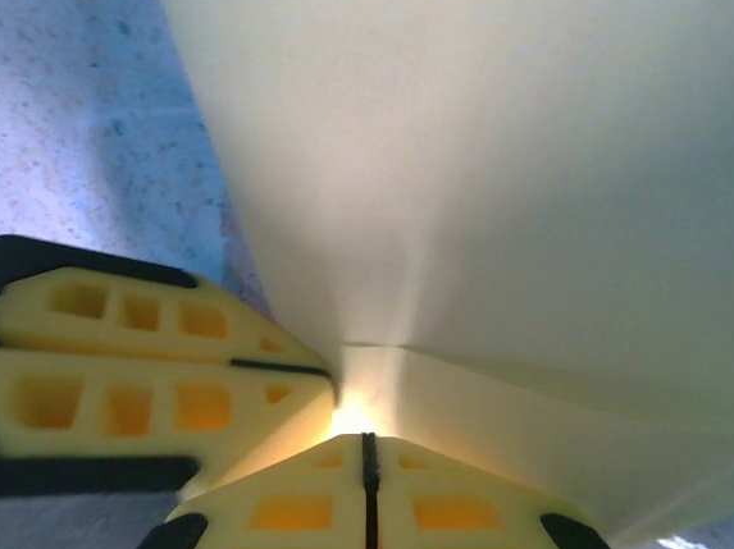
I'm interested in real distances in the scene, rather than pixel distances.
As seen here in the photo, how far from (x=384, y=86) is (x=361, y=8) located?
0.011 m

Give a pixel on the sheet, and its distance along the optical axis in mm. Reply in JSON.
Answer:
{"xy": [528, 155], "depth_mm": 64}

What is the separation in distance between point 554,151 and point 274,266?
0.064m

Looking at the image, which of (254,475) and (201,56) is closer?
(254,475)

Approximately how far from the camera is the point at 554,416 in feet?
0.244

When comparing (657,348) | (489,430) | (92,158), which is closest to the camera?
(657,348)

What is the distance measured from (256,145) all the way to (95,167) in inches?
3.04

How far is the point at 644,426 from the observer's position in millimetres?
67

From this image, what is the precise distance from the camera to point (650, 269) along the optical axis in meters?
0.060

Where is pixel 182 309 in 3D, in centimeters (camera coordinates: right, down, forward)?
(-3.8, 0.7, 10.3)

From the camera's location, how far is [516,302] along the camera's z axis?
7.2cm

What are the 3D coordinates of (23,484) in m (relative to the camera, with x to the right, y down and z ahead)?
(-0.044, 0.027, 0.064)

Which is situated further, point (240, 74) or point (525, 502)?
point (240, 74)

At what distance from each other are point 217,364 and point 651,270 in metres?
0.074

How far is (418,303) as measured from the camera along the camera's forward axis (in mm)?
84

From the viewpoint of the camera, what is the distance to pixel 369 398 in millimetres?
101

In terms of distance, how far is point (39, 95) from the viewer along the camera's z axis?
0.154m

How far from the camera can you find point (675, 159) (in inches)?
2.13
